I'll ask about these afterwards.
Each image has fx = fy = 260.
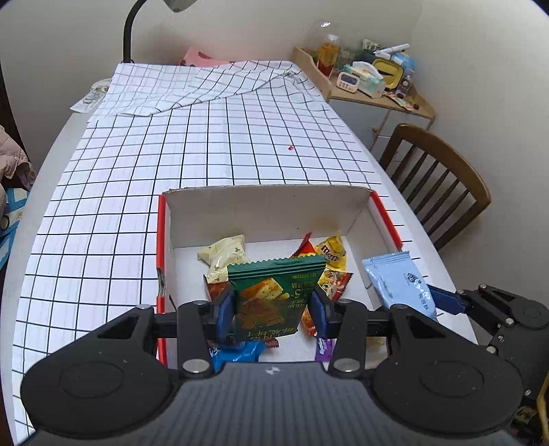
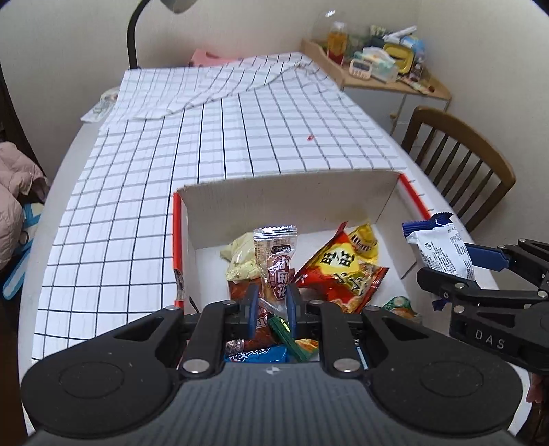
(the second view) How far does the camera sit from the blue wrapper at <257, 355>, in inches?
9 inches.
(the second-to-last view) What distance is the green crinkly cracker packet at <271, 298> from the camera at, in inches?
5 inches.
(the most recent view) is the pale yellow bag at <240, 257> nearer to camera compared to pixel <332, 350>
No.
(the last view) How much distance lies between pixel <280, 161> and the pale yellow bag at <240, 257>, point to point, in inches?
10 inches.
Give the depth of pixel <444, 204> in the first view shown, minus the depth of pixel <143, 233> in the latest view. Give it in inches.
20 inches.
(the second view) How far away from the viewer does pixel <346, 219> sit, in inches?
14 inches.
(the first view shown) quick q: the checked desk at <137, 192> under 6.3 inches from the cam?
No.
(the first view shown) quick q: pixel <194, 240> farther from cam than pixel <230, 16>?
No.
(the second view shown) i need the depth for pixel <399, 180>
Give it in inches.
12 inches.
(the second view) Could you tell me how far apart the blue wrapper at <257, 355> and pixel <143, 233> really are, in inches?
10 inches.
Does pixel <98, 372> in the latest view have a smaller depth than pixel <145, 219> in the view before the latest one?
Yes.
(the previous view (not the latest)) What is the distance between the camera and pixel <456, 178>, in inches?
31 inches.
